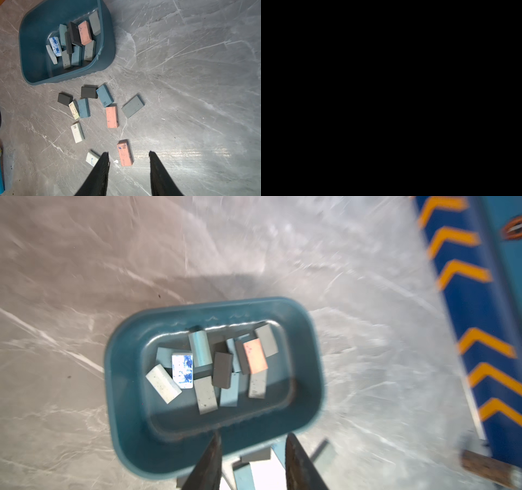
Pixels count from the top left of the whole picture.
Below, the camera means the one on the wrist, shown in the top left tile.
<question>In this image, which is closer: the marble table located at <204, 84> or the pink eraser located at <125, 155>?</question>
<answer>The marble table</answer>
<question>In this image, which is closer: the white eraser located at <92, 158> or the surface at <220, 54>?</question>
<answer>The surface at <220, 54></answer>
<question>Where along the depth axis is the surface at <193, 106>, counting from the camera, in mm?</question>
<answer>Approximately 196 millimetres</answer>
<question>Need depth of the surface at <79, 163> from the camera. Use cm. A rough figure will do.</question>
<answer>Approximately 29 centimetres</answer>
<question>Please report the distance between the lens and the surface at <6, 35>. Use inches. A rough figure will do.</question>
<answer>Approximately 16 inches</answer>
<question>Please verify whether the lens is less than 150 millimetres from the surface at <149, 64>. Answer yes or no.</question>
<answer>No</answer>
